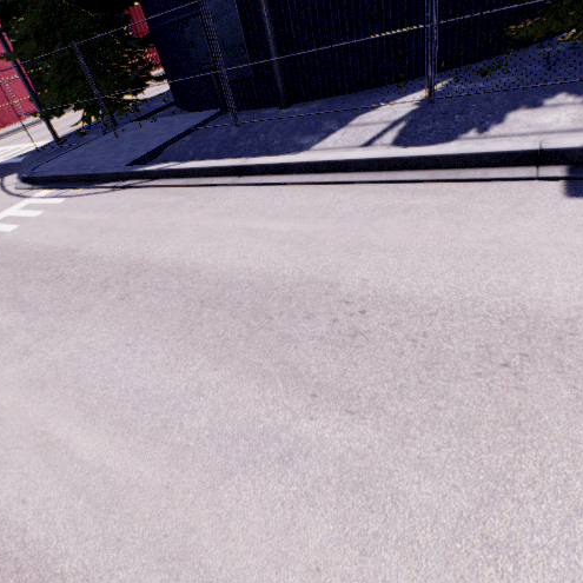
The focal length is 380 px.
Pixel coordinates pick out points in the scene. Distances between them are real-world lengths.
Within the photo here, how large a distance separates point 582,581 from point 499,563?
36 centimetres

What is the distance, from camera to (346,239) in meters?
5.03

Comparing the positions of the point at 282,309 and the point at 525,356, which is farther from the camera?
the point at 282,309

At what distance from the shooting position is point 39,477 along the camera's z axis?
3075 mm

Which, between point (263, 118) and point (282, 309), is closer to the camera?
point (282, 309)

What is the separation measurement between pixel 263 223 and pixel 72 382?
3442 millimetres

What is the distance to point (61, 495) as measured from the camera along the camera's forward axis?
2.91 m

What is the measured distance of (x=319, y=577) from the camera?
7.34ft

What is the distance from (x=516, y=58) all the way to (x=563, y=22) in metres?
1.24

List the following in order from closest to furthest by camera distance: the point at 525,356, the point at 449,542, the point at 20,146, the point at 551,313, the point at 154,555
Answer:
the point at 449,542 → the point at 154,555 → the point at 525,356 → the point at 551,313 → the point at 20,146

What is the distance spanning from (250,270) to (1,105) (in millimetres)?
35637

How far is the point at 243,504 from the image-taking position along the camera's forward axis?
103 inches

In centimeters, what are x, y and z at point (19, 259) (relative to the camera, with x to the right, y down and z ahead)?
(-523, -61, 684)

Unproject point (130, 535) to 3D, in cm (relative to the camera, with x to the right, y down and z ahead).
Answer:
(-113, 169, 259)

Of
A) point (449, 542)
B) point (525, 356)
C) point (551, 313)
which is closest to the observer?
point (449, 542)

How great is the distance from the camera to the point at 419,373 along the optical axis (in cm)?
320

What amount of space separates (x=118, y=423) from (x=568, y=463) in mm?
3406

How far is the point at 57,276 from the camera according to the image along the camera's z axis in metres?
5.96

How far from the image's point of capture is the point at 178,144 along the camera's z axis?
35.5 feet

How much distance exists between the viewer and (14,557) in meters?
2.60

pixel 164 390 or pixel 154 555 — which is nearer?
pixel 154 555

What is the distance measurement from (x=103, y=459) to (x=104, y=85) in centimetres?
1501

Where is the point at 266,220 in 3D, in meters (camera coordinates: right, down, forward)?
(-0.42, -1.13, 5.95)
